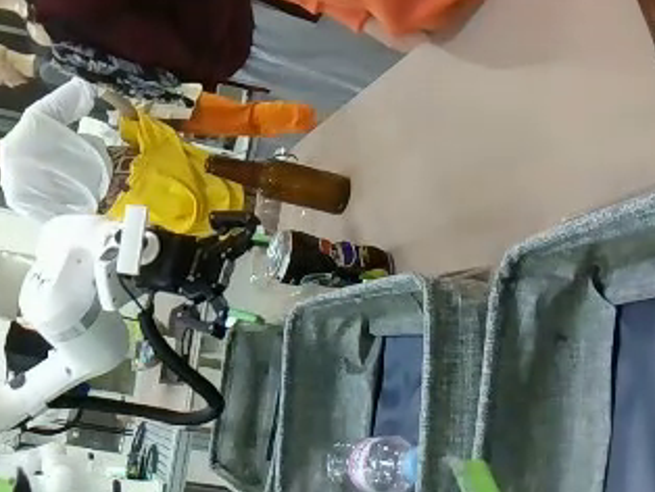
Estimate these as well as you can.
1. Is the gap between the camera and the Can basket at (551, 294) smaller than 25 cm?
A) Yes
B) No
B)
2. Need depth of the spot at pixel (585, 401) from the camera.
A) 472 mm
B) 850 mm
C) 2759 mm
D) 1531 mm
A)
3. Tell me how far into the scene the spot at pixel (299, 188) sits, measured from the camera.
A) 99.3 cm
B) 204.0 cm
A)
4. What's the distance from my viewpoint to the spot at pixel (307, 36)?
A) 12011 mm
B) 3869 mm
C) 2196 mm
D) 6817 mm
C)
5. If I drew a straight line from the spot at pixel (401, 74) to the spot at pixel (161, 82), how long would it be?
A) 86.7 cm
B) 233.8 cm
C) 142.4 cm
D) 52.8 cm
C)
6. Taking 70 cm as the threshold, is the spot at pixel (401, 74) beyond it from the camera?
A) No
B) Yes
B)
